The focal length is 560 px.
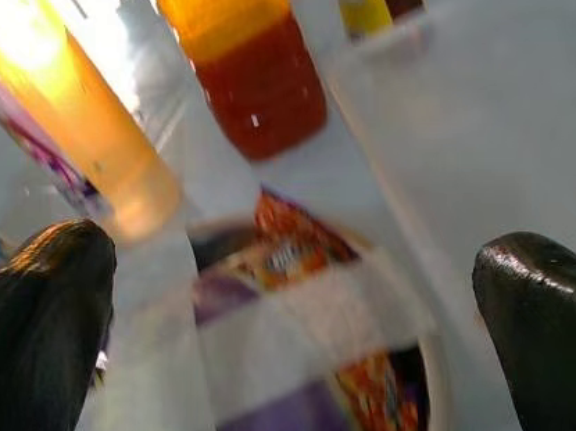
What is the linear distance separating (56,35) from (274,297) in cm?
15.1

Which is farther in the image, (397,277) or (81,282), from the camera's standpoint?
(397,277)

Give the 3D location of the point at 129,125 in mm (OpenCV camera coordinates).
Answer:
(-74, -42, 259)

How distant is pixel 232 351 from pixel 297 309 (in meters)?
0.02

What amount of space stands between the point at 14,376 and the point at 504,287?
0.07 meters

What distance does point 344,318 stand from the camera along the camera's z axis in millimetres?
148

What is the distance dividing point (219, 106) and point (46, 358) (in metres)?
0.21

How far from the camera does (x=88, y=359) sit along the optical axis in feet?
0.28

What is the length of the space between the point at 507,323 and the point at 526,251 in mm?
12

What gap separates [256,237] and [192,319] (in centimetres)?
3.5

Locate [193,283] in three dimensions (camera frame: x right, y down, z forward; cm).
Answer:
(-3.0, 2.2, 17.9)

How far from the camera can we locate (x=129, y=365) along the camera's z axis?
0.16 m

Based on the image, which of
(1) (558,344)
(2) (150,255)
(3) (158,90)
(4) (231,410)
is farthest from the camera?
(3) (158,90)

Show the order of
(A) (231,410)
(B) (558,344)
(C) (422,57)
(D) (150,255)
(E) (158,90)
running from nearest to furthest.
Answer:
(B) (558,344) → (A) (231,410) → (D) (150,255) → (C) (422,57) → (E) (158,90)

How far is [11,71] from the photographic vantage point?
0.22 metres

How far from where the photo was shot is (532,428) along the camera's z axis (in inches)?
3.45

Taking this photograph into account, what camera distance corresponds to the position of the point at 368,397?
0.13 m

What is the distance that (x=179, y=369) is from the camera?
15.2 centimetres

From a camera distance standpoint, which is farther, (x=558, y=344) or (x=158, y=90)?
(x=158, y=90)

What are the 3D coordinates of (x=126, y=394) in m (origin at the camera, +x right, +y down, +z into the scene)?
(-0.045, 0.050, 0.152)

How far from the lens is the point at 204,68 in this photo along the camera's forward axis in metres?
0.26

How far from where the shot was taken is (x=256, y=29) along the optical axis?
9.68 inches

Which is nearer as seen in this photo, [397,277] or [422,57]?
[397,277]
